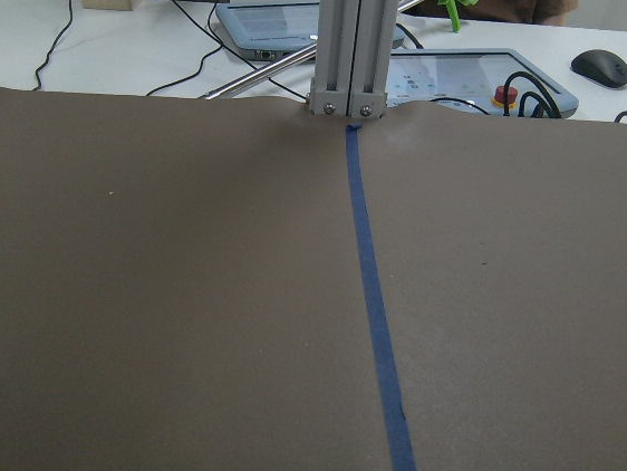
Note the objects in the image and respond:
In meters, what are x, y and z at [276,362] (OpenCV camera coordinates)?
(-0.018, 0.062, 0.257)

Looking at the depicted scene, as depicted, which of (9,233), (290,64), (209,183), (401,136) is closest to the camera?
(9,233)

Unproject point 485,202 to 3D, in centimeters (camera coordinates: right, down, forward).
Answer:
(12.6, -2.4, 37.5)

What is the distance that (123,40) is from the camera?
87.4 cm

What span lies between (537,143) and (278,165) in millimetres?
231

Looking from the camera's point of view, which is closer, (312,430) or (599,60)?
(312,430)

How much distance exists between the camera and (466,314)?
0.948 feet

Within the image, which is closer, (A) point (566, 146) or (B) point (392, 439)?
(B) point (392, 439)

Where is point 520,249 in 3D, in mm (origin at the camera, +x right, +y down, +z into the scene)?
(135, 9, 335)

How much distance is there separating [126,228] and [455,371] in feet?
0.706

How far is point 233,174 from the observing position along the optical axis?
38.5 cm

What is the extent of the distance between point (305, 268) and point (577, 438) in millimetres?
164

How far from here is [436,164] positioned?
0.412m

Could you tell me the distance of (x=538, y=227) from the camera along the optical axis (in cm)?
35.6

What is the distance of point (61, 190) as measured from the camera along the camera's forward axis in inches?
14.12

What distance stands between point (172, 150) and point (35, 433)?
0.779 feet

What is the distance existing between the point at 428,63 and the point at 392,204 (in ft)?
1.682

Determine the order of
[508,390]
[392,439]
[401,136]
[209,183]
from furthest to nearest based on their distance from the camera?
[401,136] → [209,183] → [508,390] → [392,439]

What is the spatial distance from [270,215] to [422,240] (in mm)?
102

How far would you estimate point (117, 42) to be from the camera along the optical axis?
0.864 metres

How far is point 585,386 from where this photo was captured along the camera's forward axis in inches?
10.04

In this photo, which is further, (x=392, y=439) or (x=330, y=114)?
(x=330, y=114)

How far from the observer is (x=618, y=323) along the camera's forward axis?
0.290 m
